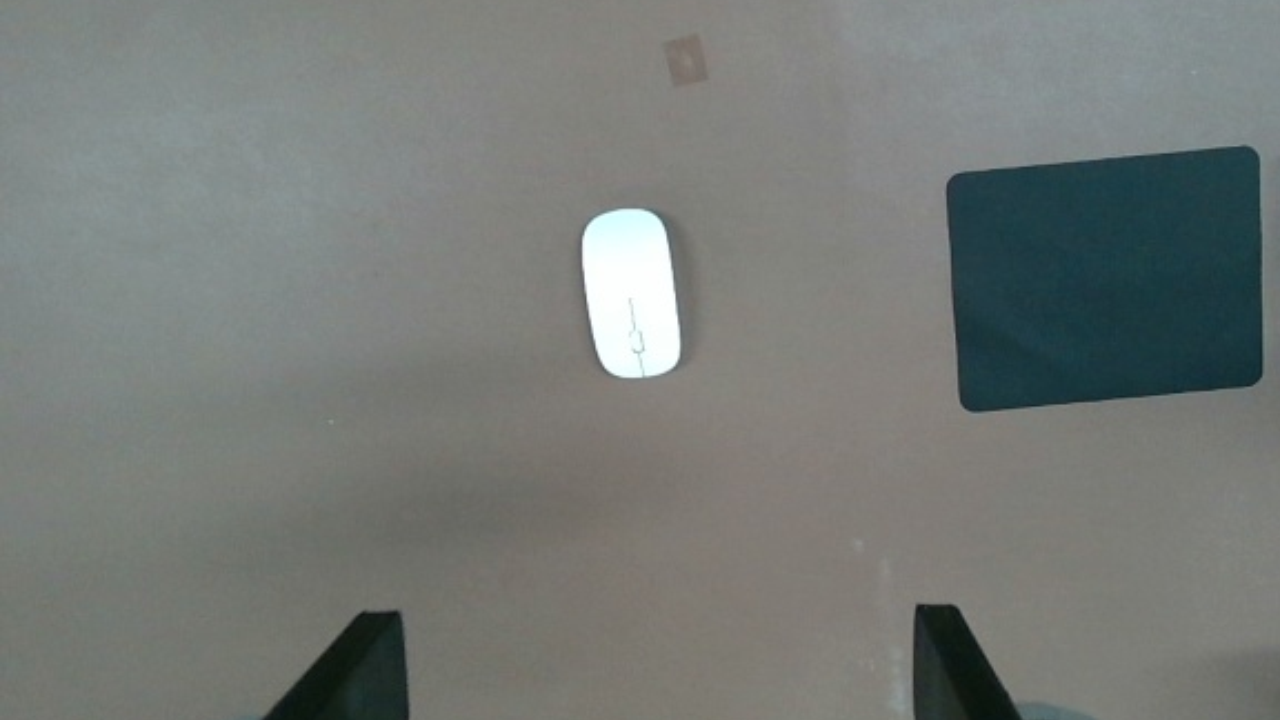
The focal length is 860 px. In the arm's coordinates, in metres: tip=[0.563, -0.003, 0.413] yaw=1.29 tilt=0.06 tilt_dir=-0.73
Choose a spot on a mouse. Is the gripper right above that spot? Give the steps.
Mouse: at (630, 278)
Spot straight below the gripper: (718, 304)
Gap right in the picture ≈ -0.057 m
Gap up in the picture ≈ 0.020 m
Picture right, in the arm's axes = (cos(yaw), sin(yaw)) = (cos(1.29), sin(1.29)) = (0.277, 0.961)
Picture up, in the arm's axes = (-sin(yaw), cos(yaw)) = (-0.961, 0.277)
Move = gap right × picture right + gap up × picture up = -0.057 × (0.277, 0.961) + 0.020 × (-0.961, 0.277) = (-0.035, -0.049) m
Target = tip + move = (0.563, -0.003) + (-0.035, -0.049) = (0.528, -0.052) m
Distance to move = √((-0.035)² + (-0.049)²) = 0.060 m
Lined up (within 0.02 m)? 0.060 ≥ 0.02, so no
